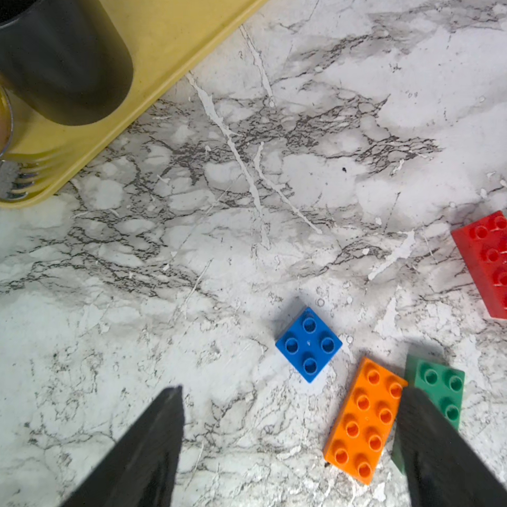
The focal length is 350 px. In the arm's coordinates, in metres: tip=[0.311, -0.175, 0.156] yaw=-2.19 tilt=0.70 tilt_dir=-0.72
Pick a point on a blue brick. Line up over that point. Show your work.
Blue brick: pixel (307, 344)
Spot straight below the gripper: (269, 337)
Offset right in the picture ≈ 0.023 m
Offset up in the picture ≈ -0.002 m
Picture right, in the arm's axes = (cos(yaw), sin(yaw)) = (cos(-2.19), sin(-2.19)) = (-0.580, -0.814)
Picture up, in the arm's axes = (-sin(yaw), cos(yaw)) = (0.814, -0.580)
Move = offset right × picture right + offset up × picture up = 0.023 × (-0.580, -0.814) + (-0.002) × (0.814, -0.580) = (-0.015, -0.018) m
Goal = tip + move = (0.311, -0.175) + (-0.015, -0.018) = (0.296, -0.193) m
Length of the move = √((-0.015)² + (-0.018)²) = 0.023 m
Lined up already (within 0.02 m)? 0.023 ≥ 0.02, so no
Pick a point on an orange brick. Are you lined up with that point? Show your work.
Orange brick: pixel (364, 425)
Spot straight below the gripper: (269, 337)
Offset right in the picture ≈ 0.059 m
Offset up in the picture ≈ -0.049 m
Picture right, in the arm's axes = (cos(yaw), sin(yaw)) = (cos(-2.19), sin(-2.19)) = (-0.580, -0.814)
Picture up, in the arm's axes = (-sin(yaw), cos(yaw)) = (0.814, -0.580)
Move = offset right × picture right + offset up × picture up = 0.059 × (-0.580, -0.814) + (-0.049) × (0.814, -0.580) = (-0.074, -0.020) m
Goal = tip + move = (0.311, -0.175) + (-0.074, -0.020) = (0.237, -0.195) m
Length of the move = √((-0.074)² + (-0.020)²) = 0.077 m
Lined up (within 0.02 m)? 0.077 ≥ 0.02, so no
